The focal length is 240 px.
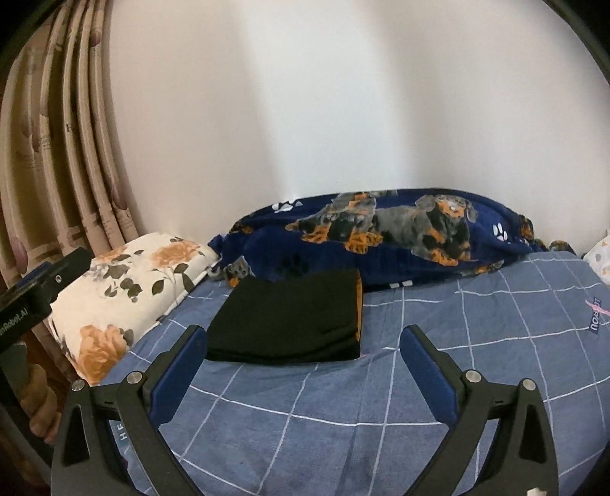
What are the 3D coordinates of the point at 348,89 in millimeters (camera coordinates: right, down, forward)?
(112, -421, 463)

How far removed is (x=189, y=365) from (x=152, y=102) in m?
0.969

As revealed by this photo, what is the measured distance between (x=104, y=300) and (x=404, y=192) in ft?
2.790

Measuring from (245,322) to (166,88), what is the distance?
83.2 centimetres

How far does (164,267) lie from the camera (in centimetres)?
62.7

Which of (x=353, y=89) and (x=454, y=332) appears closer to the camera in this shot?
(x=454, y=332)

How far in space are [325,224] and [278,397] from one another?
36.9 cm

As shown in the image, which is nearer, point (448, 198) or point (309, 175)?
point (448, 198)

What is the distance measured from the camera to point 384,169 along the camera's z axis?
53.9cm

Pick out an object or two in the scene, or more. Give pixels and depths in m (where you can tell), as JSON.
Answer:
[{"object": "bedsheet", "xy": [417, 397]}, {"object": "blanket", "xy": [381, 237], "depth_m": 0.448}, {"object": "pants", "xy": [290, 317], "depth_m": 0.406}, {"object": "pillow", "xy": [126, 290], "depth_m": 0.526}, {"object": "bed", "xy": [362, 404], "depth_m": 0.257}]

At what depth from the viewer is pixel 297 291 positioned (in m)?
0.458

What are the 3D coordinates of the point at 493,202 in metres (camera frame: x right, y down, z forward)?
(0.484, -0.145, 0.440)

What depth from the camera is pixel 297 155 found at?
1.927 feet

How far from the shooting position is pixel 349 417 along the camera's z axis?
9.66 inches

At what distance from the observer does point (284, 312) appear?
421 mm

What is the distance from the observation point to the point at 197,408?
0.287m

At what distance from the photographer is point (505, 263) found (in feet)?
1.298

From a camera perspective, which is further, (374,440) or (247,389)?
(247,389)
